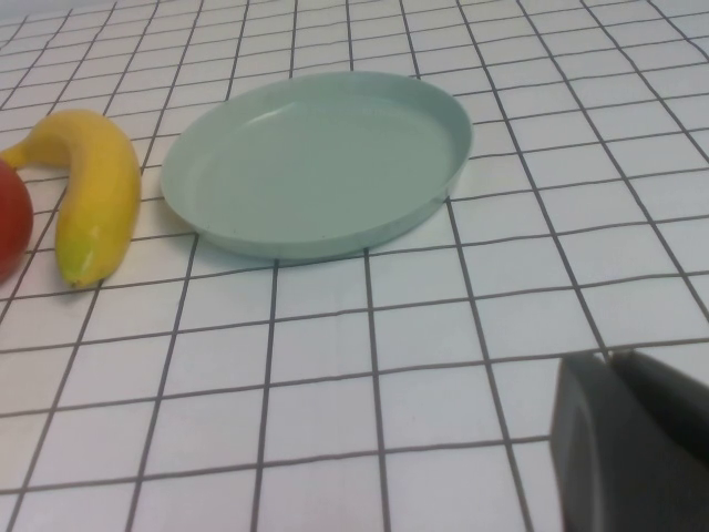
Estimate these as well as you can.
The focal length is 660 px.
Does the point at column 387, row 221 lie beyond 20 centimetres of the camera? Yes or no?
yes
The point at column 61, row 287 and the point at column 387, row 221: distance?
About 17.1 centimetres, straight-line.
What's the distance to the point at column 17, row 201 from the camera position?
Estimated at 34.9 centimetres.
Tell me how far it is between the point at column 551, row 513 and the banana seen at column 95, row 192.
Looks like 26.2 centimetres.
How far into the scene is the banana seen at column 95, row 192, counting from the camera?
Roughly 34.6 centimetres.
